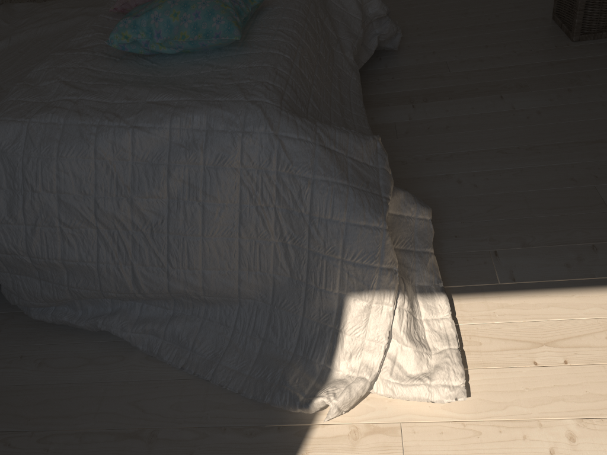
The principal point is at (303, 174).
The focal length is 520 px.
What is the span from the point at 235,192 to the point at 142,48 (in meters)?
0.55

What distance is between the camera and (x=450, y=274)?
4.31ft

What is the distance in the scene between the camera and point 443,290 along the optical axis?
3.93ft

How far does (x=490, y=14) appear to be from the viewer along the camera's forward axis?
8.35 ft

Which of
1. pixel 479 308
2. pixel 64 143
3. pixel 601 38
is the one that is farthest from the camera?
pixel 601 38

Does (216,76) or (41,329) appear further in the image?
(41,329)

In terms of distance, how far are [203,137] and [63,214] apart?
361mm

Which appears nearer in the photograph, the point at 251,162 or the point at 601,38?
the point at 251,162

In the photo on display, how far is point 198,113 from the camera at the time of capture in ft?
3.71

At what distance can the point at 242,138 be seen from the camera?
111 cm

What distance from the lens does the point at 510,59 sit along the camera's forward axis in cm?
215

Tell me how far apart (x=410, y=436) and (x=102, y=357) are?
75 centimetres

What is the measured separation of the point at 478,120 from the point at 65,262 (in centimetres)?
138

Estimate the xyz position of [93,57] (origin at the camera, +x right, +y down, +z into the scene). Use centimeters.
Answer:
(-56, -31, 139)

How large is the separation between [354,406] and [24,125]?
938 millimetres

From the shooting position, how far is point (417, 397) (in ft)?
3.40

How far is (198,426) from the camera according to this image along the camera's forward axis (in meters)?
1.10

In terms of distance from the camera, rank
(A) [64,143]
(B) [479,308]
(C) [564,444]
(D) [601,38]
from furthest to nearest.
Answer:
1. (D) [601,38]
2. (B) [479,308]
3. (A) [64,143]
4. (C) [564,444]

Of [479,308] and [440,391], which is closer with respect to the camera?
[440,391]

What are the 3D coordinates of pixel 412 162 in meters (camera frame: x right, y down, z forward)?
(0.36, -0.04, 1.71)

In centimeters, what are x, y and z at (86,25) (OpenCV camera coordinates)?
(-68, -47, 164)

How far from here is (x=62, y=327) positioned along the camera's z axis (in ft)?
4.51

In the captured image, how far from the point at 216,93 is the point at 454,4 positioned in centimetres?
195
